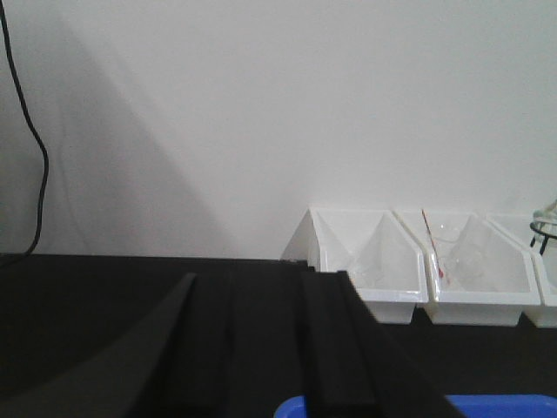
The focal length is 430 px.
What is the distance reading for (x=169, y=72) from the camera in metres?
0.749

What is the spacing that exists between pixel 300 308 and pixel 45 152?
796 millimetres

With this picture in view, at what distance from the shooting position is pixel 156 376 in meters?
0.069

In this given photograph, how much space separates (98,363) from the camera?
0.242 ft

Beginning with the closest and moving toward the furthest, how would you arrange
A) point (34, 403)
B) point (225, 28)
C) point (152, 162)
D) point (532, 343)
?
point (34, 403) → point (532, 343) → point (225, 28) → point (152, 162)

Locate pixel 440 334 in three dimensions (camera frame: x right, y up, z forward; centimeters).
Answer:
(25.5, -21.3, 64.6)

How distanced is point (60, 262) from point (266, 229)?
0.397 metres

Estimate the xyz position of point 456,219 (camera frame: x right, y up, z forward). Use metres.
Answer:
(0.361, -0.054, 0.834)

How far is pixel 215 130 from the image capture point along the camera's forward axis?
78.1cm

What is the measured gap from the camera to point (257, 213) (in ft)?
2.733

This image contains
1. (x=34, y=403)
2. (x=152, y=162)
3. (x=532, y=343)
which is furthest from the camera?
(x=152, y=162)

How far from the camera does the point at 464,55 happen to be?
746 millimetres

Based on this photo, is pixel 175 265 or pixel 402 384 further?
pixel 175 265

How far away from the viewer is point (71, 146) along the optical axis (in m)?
0.784

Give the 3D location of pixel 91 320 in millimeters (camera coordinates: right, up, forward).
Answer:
(-267, -194, 651)

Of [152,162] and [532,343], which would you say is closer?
[532,343]

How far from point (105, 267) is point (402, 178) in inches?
22.90

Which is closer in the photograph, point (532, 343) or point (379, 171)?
point (532, 343)

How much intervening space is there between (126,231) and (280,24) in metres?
0.478

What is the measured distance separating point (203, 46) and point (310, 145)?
0.256 meters

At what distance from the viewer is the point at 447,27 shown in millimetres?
732

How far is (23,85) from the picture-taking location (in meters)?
0.748

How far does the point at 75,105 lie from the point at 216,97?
0.815 feet
